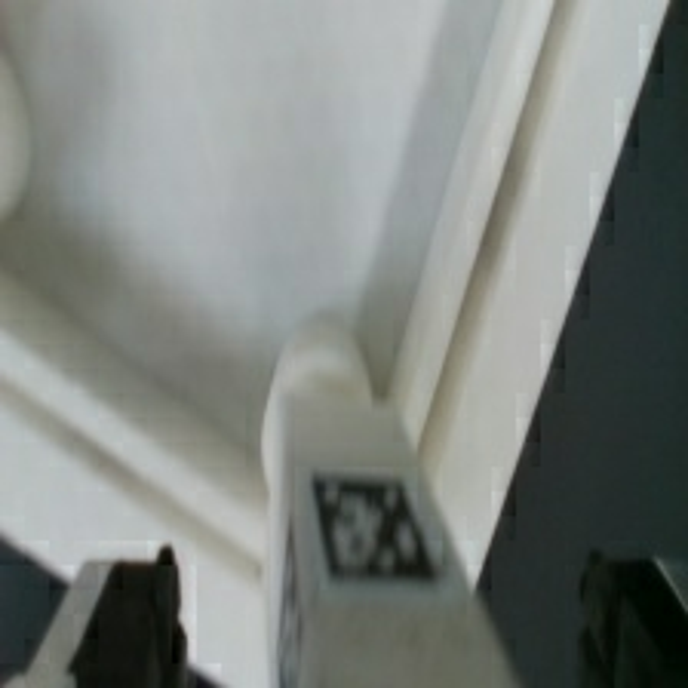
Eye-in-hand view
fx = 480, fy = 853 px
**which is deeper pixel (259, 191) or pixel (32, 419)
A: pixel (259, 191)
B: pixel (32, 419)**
A: pixel (259, 191)

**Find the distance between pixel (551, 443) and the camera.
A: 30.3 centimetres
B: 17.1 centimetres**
B: 17.1 centimetres

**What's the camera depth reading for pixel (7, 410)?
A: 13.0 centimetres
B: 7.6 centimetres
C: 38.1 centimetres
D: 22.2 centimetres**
A: 13.0 centimetres

